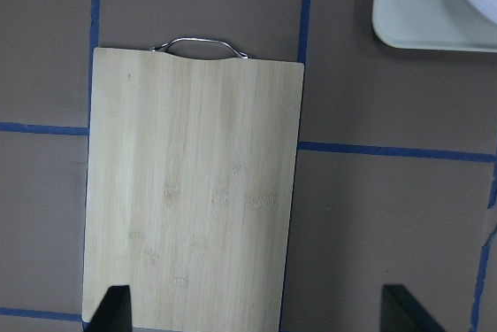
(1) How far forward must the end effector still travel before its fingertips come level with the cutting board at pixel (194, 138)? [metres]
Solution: 0.33 metres
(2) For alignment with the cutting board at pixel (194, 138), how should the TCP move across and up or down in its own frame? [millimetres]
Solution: 46 millimetres left, 33 millimetres up
